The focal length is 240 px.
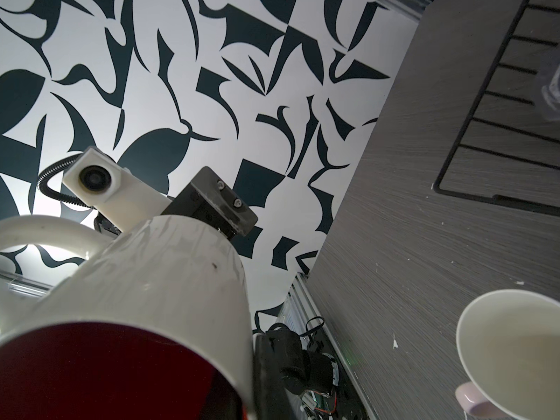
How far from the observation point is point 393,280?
444mm

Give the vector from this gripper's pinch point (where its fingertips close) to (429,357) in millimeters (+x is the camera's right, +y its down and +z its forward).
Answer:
(213, 136, 257)

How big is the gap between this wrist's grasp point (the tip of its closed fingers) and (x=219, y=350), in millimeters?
37

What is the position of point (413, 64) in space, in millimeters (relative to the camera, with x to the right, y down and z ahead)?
(294, -307, 584)

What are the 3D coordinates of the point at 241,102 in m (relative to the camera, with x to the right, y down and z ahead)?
(-0.107, -0.269, 0.625)

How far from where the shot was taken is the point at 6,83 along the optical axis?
19.02 inches

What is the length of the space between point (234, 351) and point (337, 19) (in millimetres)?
767

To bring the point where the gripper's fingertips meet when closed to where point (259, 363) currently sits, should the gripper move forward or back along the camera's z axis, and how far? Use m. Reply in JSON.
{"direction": "back", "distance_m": 0.018}

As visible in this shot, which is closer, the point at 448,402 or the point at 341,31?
the point at 448,402

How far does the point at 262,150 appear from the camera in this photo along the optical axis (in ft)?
2.189

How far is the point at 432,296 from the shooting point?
37.5 centimetres

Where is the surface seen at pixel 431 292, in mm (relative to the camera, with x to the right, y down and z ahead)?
(215, 112, 378)

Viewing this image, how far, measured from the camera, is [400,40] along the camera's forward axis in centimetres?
68.0

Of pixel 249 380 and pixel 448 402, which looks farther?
pixel 448 402

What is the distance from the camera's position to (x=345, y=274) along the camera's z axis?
56.6cm

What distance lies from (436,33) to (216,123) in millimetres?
516

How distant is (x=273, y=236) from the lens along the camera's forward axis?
0.739 m

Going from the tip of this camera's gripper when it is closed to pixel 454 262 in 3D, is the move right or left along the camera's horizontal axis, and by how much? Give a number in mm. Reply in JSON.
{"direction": "right", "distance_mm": 251}

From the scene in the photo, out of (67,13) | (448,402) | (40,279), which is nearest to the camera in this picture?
(448,402)

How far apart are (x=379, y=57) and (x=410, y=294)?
58.0 centimetres

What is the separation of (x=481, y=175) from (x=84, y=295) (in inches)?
17.92

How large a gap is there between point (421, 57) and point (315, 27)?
0.841 feet

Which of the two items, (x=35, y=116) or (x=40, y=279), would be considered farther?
(x=40, y=279)

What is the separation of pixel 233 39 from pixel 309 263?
0.638 m

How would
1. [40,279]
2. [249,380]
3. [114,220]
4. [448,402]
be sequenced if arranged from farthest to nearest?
[40,279]
[448,402]
[114,220]
[249,380]

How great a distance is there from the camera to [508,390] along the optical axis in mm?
209

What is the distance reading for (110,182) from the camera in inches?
6.79
